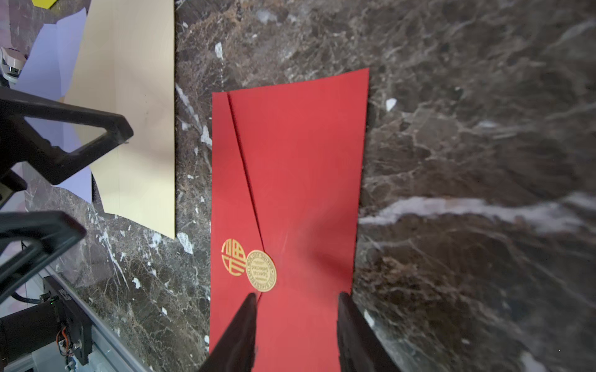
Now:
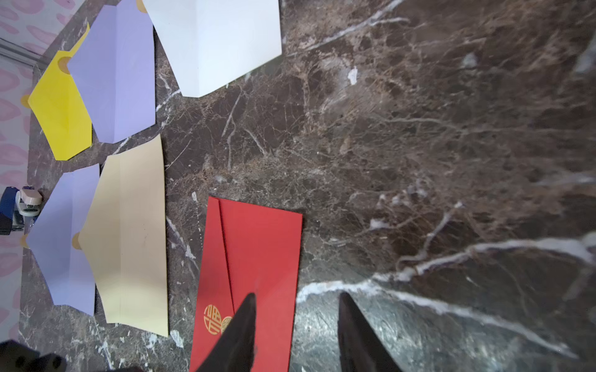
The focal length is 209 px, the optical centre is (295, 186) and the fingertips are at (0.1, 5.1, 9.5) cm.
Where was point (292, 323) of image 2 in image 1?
[353, 256]
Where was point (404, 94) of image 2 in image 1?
out of view
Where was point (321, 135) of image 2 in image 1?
out of view
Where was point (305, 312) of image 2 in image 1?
[390, 241]
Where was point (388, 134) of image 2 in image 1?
out of view
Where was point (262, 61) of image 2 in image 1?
out of view
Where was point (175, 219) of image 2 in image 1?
[188, 88]
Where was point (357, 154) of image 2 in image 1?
out of view
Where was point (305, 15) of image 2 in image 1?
out of view
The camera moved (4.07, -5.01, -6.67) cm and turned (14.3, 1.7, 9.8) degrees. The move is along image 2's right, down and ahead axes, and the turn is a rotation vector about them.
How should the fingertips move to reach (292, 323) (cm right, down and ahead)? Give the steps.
In image 1: (353, 256)
Lens distortion: small
With the camera's turn undone = (353, 256) rotated by (-14.3, -1.7, -9.8) degrees = (370, 307)
Parallax in x = 370 - 292 = 78 px
Pixels from centre = 370 - 295 = 75 px
Depth = (focal length * move right - pixels from centre * move ahead) / parallax = (209 * 4.07 - 75 * (-6.67)) / 78 = (850.63 - (-500.25)) / 78 = 1350.88 / 78 = 17.3 cm
Right of the camera ~ -0.3 cm
Down from the camera ~ 10.6 cm
From the fingertips = (right, down, depth) - fingertips = (-0.3, 10.6, 17.3) - (0.1, 5.1, 9.5) = (-0.4, 5.5, 7.8) cm
Would the fingertips close on that exact spot? no
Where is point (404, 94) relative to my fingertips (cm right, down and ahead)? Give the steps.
In image 1: out of view, so can't triangulate
Estimated depth ~ 13.9 cm
Right of the camera ~ 7.3 cm
Down from the camera ~ -5.7 cm
From the fingertips = (right, down, depth) - fingertips = (7.3, -5.7, 13.9) - (0.1, 5.1, 9.5) = (7.2, -10.8, 4.4) cm
Would the fingertips close on that exact spot? no
